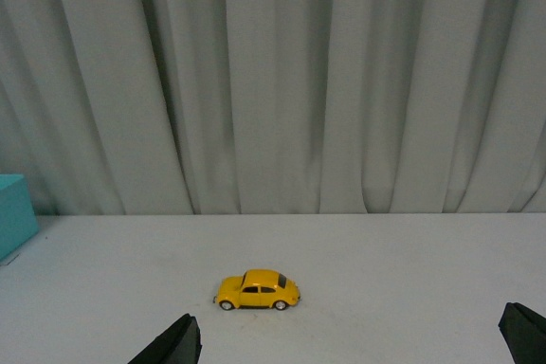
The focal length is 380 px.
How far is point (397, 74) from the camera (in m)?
0.549
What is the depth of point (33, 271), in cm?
56.0
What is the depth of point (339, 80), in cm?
53.3
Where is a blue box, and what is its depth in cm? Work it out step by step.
Position in the image: (17, 220)
Edges: (19, 174), (19, 245)
Apparent size = 245 - 174 = 71 px
Physical size ≈ 11.4 cm
Distance = focal length * physical size / apparent size = 380 * 11.4 / 71 = 61.0 cm
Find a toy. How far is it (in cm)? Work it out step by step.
Position in the image: (260, 288)
Edges: (218, 290), (299, 290)
Apparent size = 299 - 218 = 81 px
Physical size ≈ 10.0 cm
Distance = focal length * physical size / apparent size = 380 * 10.0 / 81 = 46.9 cm
